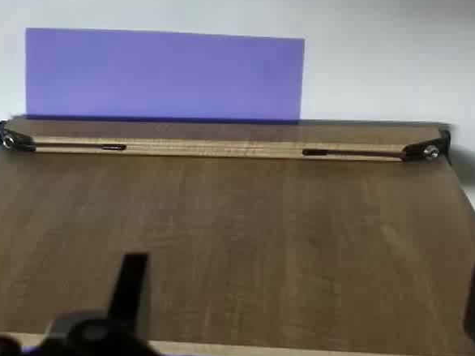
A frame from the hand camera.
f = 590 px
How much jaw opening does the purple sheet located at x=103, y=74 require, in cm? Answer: 7.8 centimetres
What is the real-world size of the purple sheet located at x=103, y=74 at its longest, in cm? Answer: 25.7 centimetres
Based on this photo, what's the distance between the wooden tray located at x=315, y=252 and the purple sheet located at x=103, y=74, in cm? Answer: 27.8 centimetres
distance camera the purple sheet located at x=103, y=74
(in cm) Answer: 55.4 centimetres
